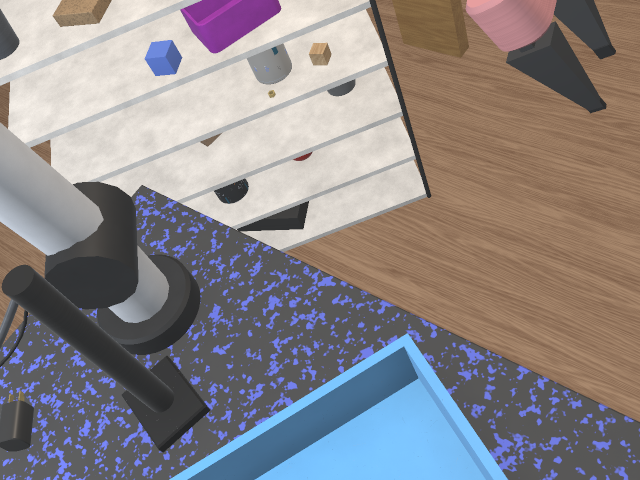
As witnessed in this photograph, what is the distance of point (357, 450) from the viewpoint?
700 millimetres

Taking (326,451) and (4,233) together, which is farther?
(4,233)

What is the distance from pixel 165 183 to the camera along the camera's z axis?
5.018ft

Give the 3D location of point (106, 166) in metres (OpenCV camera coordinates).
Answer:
(-0.406, -0.140, 1.406)

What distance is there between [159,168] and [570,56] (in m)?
1.077

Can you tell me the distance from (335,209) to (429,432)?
3.454 ft

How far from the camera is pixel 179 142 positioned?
54.44 inches

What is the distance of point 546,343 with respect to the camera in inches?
54.97

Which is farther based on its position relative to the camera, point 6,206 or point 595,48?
point 595,48

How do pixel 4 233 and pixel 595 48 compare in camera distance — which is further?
pixel 4 233

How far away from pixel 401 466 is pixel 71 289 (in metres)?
0.361

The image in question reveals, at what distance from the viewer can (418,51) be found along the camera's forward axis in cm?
194.0

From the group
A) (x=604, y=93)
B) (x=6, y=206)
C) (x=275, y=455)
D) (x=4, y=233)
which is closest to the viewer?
(x=6, y=206)

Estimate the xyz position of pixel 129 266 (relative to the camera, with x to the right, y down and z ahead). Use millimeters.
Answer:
(-185, 26, 720)

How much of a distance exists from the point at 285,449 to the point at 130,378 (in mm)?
163

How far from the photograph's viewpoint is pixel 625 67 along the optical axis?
170.9 centimetres

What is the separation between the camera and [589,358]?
1.357m

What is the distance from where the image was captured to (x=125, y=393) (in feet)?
2.619

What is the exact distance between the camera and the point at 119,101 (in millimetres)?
1283

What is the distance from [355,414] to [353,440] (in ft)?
0.080

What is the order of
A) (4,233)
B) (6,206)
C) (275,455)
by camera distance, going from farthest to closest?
1. (4,233)
2. (275,455)
3. (6,206)

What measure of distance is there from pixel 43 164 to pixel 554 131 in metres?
1.278

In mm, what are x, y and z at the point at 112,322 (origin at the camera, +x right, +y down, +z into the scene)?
(-233, 93, 832)
